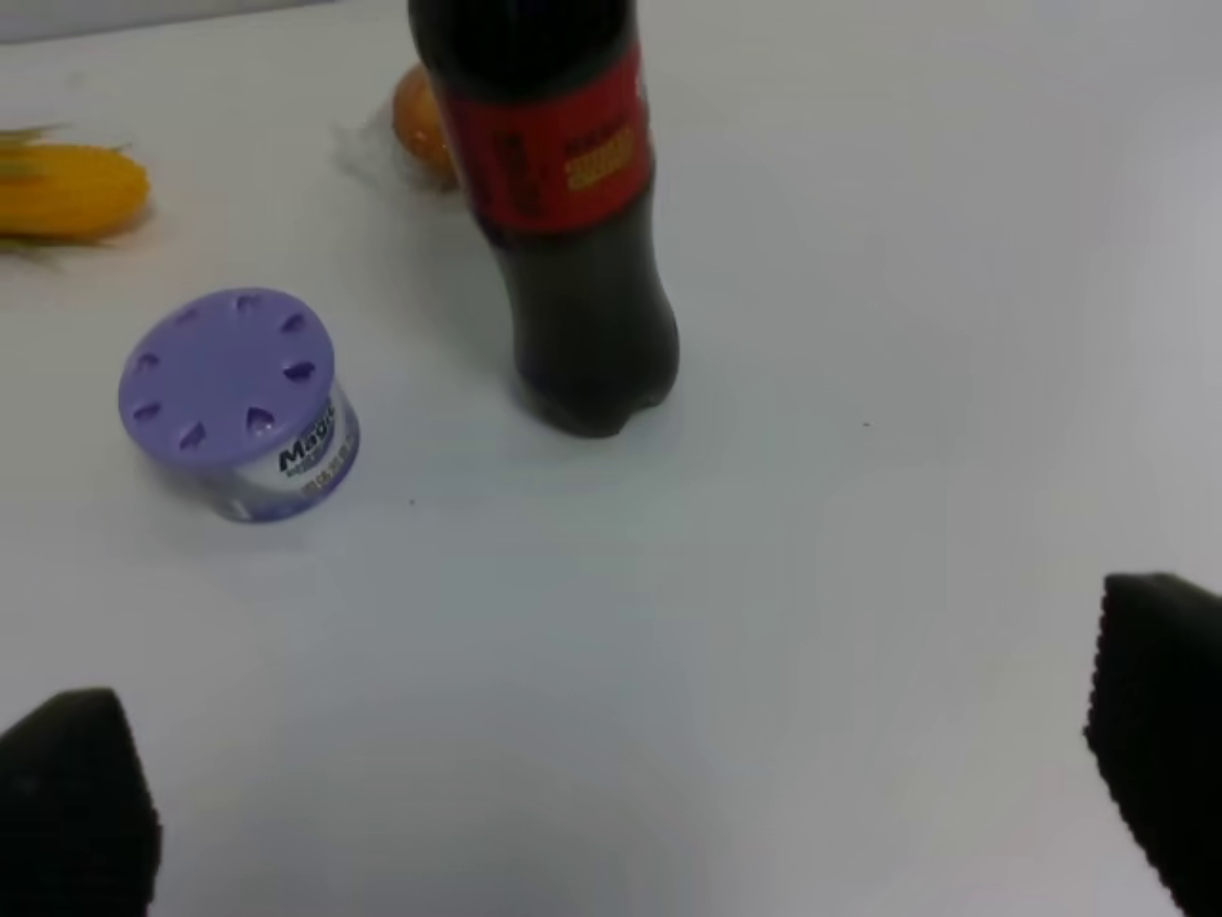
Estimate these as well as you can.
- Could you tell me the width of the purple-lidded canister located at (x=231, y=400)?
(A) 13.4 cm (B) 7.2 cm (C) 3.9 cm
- (B)
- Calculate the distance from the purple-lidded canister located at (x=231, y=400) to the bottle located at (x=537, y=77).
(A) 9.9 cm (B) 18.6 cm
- (B)
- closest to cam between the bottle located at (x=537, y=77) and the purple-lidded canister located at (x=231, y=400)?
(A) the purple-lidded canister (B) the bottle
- (B)
